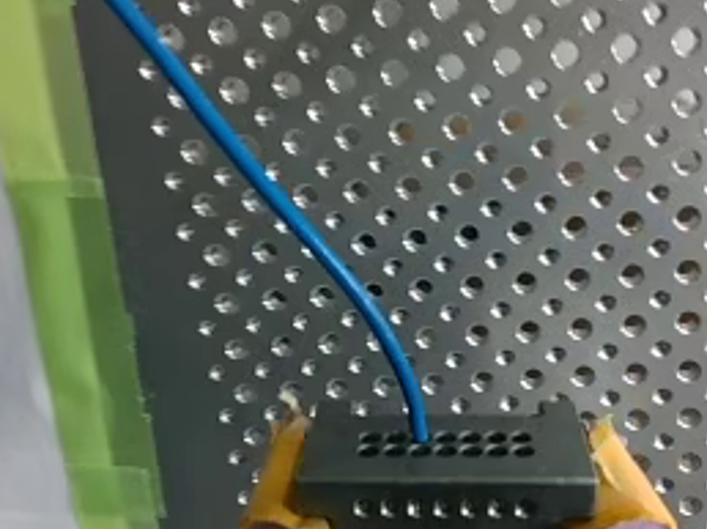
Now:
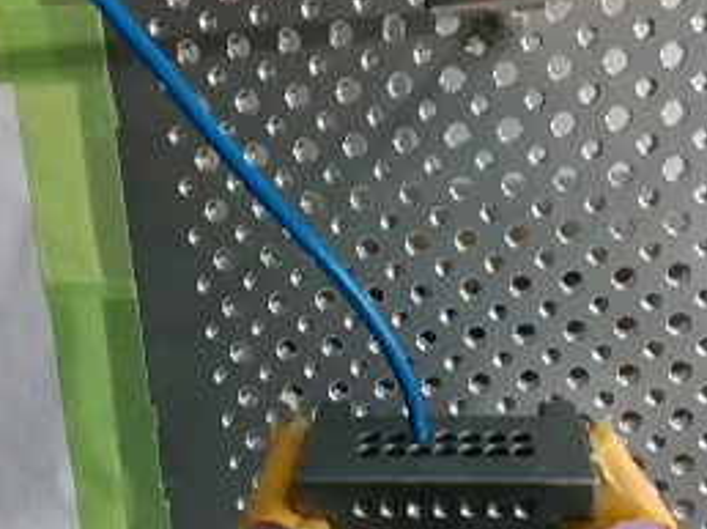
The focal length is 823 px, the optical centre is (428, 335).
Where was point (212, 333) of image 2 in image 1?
[186, 232]
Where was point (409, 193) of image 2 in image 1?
[395, 73]
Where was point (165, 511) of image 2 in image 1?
[147, 424]
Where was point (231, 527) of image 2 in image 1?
[215, 440]
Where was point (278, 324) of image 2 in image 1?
[256, 222]
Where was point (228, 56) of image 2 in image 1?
out of view
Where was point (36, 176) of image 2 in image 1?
out of view
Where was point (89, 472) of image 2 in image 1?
[63, 384]
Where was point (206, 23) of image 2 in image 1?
out of view
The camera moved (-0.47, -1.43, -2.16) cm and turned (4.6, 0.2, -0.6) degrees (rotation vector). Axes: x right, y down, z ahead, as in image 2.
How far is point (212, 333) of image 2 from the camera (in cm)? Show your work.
Match in image 1: (186, 232)
Lens distortion: small
Without the rotation = (186, 232) rotated by (-4.6, -0.2, 0.6) degrees = (185, 296)
Disparity in y = 296 - 333 = -37 px
Pixels from centre = 296 - 335 = -39 px
Depth = (focal length * move down - pixels from centre * move ahead) / disparity = (823 * (-1.43) - (-39) * (-2.16)) / (-37) = (-1176.89 - 84.24) / (-37) = -1261.13 / (-37) = 34.1 cm
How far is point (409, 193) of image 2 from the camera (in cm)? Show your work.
Match in image 1: (395, 73)
Lens distortion: small
Without the rotation = (395, 73) rotated by (-4.6, -0.2, 0.6) degrees = (395, 144)
Disparity in y = 144 - 193 = -49 px
Pixels from centre = 144 - 335 = -191 px
Depth = (focal length * move down - pixels from centre * move ahead) / disparity = (823 * (-1.43) - (-191) * (-2.16)) / (-49) = (-1176.89 - 412.56) / (-49) = -1589.45 / (-49) = 32.4 cm
